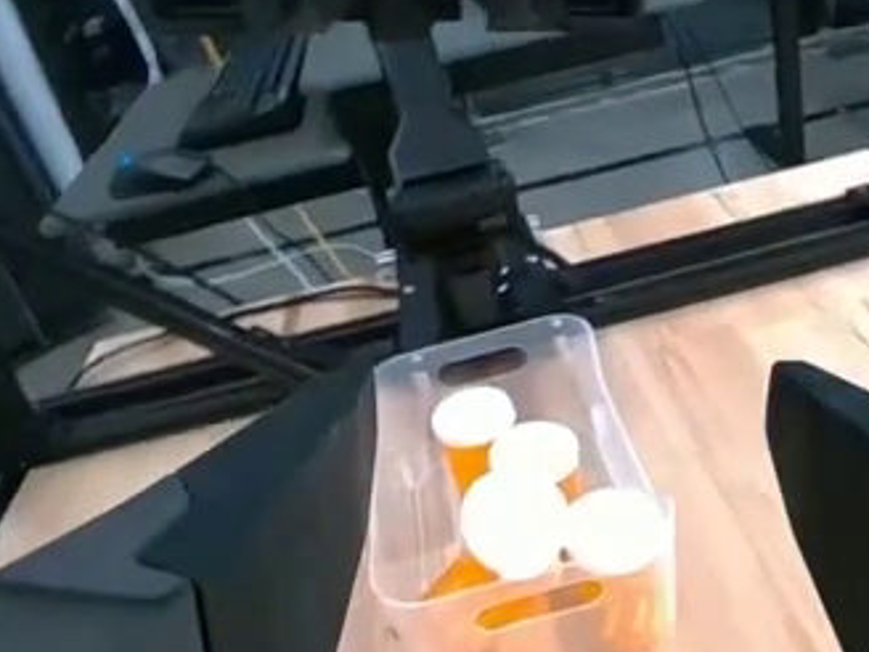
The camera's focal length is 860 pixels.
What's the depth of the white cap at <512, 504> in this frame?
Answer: 14.5 inches
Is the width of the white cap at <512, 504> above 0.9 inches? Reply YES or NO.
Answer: YES
